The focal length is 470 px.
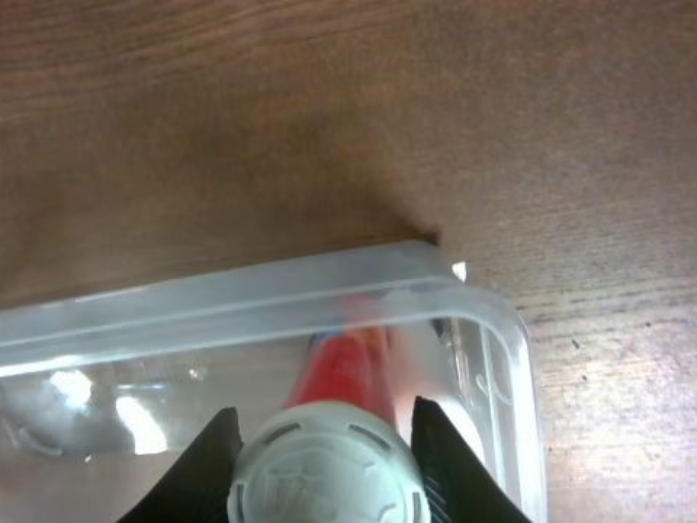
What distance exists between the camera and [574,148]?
224mm

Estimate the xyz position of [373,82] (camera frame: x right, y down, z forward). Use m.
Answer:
(0.011, -0.082, 0.216)

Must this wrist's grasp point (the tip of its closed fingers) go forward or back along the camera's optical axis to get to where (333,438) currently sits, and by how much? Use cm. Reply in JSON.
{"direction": "back", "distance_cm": 1.8}

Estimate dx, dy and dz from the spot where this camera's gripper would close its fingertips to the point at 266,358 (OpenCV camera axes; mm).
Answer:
(-38, 20, 171)

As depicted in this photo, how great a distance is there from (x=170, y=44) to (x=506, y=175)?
169 millimetres

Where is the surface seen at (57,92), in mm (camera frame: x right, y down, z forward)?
(-145, -85, 221)

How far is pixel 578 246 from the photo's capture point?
0.239m

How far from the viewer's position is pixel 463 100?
218 mm

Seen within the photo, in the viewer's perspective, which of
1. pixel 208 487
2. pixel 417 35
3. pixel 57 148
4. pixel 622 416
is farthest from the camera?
pixel 622 416

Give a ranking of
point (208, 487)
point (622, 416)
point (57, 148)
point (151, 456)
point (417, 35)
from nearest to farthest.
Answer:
1. point (208, 487)
2. point (417, 35)
3. point (57, 148)
4. point (622, 416)
5. point (151, 456)

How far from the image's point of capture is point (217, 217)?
0.240 metres

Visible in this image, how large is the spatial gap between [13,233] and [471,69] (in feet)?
0.831

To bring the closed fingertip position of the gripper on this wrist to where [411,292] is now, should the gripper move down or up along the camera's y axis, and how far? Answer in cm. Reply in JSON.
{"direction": "up", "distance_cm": 2.5}

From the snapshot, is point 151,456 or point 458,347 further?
point 151,456

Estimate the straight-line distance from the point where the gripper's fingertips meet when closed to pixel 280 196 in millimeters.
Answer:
158

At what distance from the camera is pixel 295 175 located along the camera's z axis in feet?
0.759

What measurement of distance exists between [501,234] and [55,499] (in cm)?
34.1

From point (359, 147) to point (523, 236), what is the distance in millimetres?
91

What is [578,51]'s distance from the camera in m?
0.210

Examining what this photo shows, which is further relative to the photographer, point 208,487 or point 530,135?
point 530,135

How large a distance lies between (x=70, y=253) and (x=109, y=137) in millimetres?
71

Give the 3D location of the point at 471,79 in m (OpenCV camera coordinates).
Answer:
(0.054, -0.081, 0.215)

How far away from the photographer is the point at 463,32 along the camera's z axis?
20.9cm

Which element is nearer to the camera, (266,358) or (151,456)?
(266,358)

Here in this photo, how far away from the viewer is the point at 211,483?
0.067m

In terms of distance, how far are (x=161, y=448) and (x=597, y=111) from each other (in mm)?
304

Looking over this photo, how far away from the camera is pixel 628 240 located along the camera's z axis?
0.778ft
